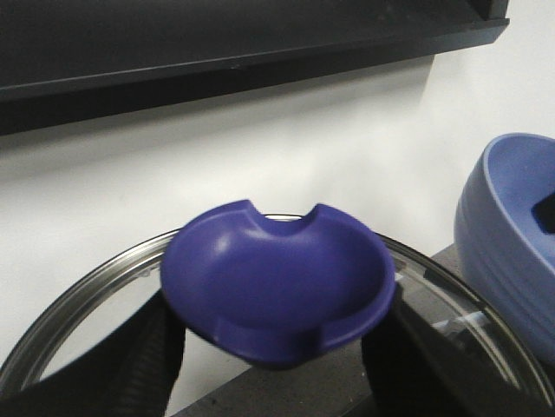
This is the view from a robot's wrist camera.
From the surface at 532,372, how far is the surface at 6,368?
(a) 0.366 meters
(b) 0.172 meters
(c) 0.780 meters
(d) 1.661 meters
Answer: (b)
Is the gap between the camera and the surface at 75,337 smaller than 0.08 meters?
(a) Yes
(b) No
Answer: (b)
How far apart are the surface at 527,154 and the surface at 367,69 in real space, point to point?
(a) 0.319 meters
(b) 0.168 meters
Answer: (b)
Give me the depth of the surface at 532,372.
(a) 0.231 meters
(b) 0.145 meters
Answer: (b)
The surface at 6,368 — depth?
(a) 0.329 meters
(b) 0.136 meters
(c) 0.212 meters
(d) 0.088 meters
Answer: (b)
